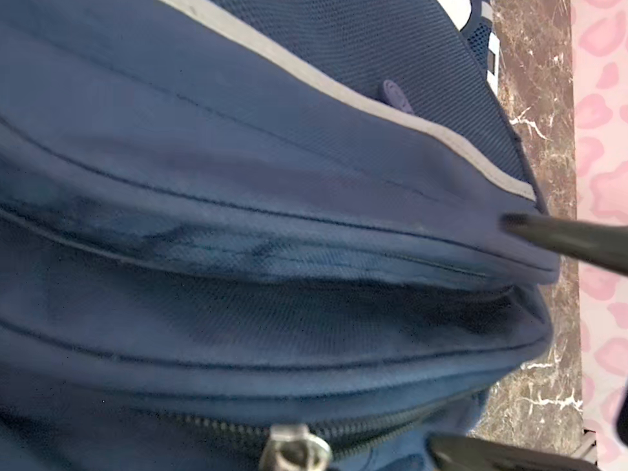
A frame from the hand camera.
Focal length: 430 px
Out of the spot at pixel (296, 46) and the spot at pixel (65, 55), closest to the camera is the spot at pixel (65, 55).
Measured from the camera, the spot at pixel (300, 232) is 0.09 metres away.
The real-world distance between the spot at pixel (606, 240) and the spot at pixel (296, 46) is approximately 0.10 metres.
The depth of the spot at pixel (453, 82) is 0.19 metres.
The spot at pixel (606, 240) lies at roughly 0.10 metres from the camera.
distance from the spot at pixel (300, 232) to the spot at pixel (65, 55) is roughly 0.05 metres
